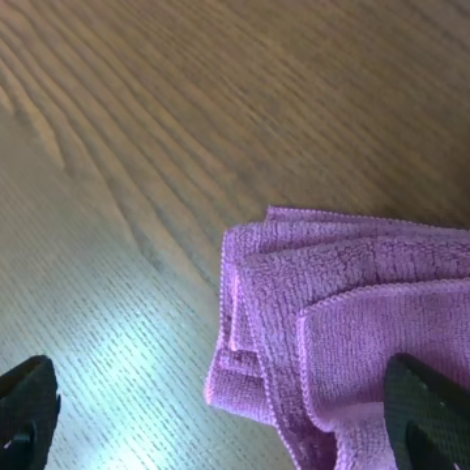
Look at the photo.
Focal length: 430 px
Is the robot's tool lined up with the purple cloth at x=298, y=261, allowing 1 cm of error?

No

